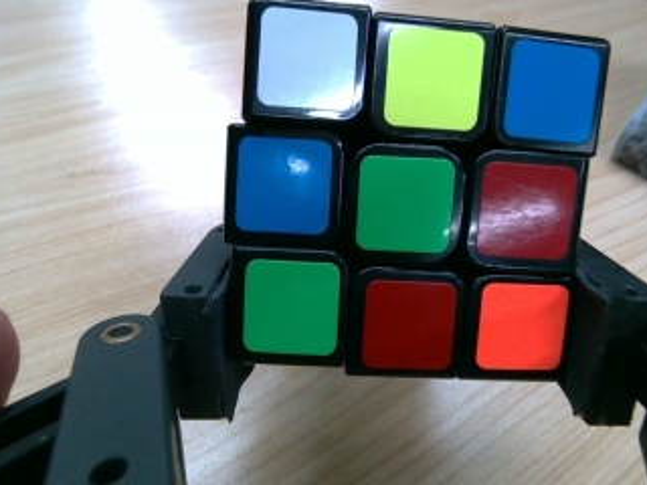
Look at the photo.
Give the depth of the spot at pixel (627, 91) relative to the camera.
1) 14 cm
2) 103 cm
3) 53 cm
4) 27 cm
Answer: 4
Find the difference in distance from the camera, the spot at pixel (3, 61) versus the spot at pixel (298, 156).
1) 12 cm
2) 18 cm
Answer: 2
Does the spot at pixel (164, 223) or the spot at pixel (366, 324) sit farther from the camera?
1) the spot at pixel (164, 223)
2) the spot at pixel (366, 324)
Answer: 1
